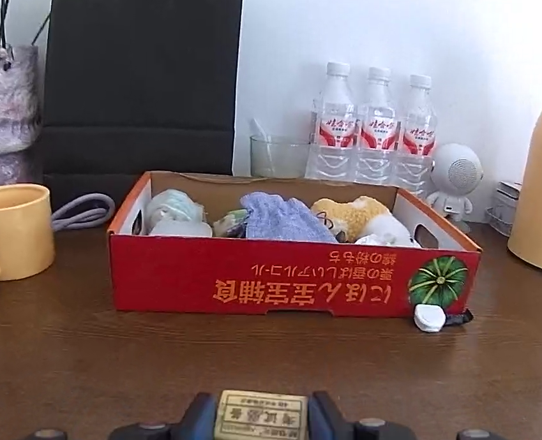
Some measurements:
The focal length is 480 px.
[request] Where along the depth axis is point (67, 94), counting from the camera?
[reply] Roughly 0.57 metres.
[request] I want to know how far point (519, 416) is from the camera.
[reply] Roughly 0.29 metres.
[request] Depth reading at point (488, 60)?
[reply] Roughly 0.70 metres.
